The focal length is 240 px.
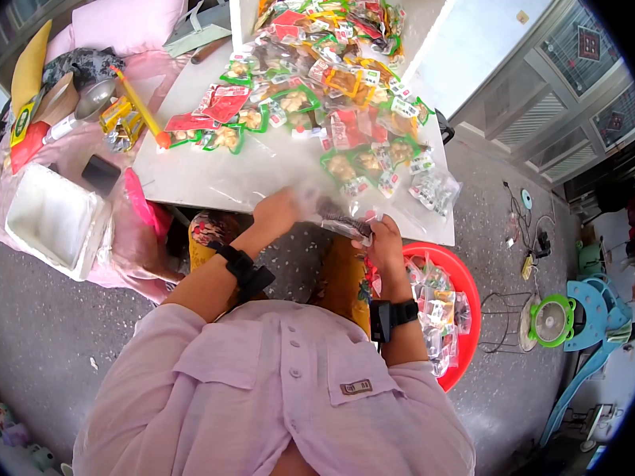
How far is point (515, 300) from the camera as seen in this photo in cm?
116.3

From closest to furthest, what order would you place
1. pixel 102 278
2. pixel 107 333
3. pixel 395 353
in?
pixel 395 353 < pixel 102 278 < pixel 107 333

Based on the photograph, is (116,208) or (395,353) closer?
(395,353)

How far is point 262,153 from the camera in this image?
47.8 cm

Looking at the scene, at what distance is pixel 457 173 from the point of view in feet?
4.075

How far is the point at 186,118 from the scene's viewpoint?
456 mm

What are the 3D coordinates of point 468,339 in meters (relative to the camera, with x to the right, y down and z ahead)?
(0.655, 0.424, 0.821)

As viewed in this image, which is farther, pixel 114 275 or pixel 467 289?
pixel 467 289

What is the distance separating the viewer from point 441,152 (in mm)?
588

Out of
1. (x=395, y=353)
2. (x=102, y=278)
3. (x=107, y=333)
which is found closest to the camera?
(x=395, y=353)

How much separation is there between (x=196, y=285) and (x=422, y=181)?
52.2cm

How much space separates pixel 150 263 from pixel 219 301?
13.32 inches

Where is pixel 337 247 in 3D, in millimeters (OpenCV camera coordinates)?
(44, 20, 525)

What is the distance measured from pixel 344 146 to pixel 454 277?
2.435 feet

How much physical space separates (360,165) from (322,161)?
0.279ft

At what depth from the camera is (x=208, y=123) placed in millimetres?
459

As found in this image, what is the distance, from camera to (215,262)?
32.4 cm

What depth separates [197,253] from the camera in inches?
17.58

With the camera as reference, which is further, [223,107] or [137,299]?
[137,299]

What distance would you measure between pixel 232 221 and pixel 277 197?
0.563 feet

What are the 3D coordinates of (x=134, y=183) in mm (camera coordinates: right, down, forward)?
(-410, -124, 423)

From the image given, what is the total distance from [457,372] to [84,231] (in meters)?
1.360

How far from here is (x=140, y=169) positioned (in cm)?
43.4
